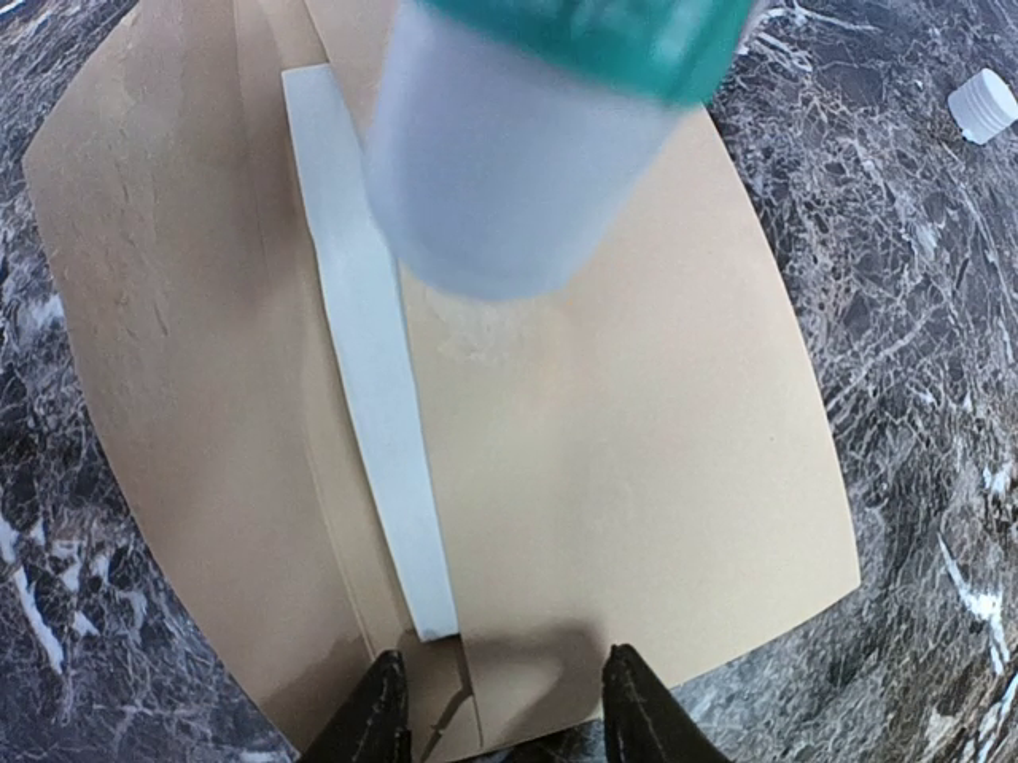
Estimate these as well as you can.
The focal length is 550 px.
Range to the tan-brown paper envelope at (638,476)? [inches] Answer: Somewhere near 4.1 in.
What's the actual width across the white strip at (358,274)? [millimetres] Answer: About 13 mm, judging by the image.
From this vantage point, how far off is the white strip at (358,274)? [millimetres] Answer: Maybe 105 mm.
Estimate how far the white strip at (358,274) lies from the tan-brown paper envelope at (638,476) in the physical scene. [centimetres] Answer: Approximately 6.8 cm.
